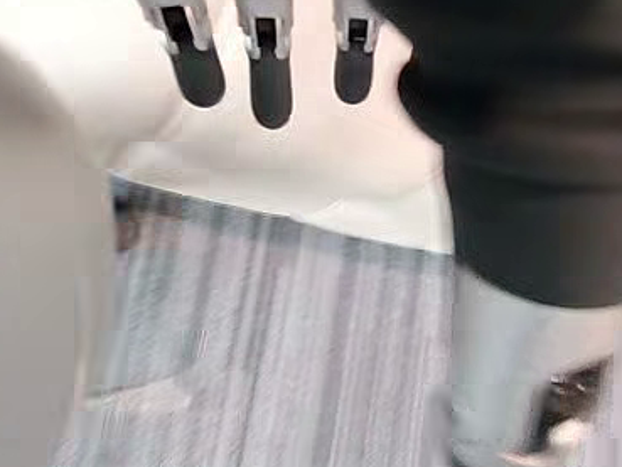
Q1. What's nearer the camera in this picture, the spot at pixel x=193, y=437 or the spot at pixel x=262, y=117?
A1. the spot at pixel x=262, y=117

Q2. Depth to the spot at pixel x=240, y=348, please. In inches, please.
A2. around 25.8 inches

Q3. The spot at pixel x=369, y=279 nearer to the lens than the spot at pixel x=503, y=248?
A3. no

Q4. Looking at this photo, what's the depth of the spot at pixel x=518, y=149? In inches, please.
A4. around 2.3 inches

Q5. What's the z-distance of the spot at pixel x=366, y=317 from the camera? In inches, please.
A5. around 29.3 inches

Q6. what is distance between the spot at pixel x=503, y=248 and the spot at pixel x=240, y=348
In inches, please.
A6. around 24.1 inches

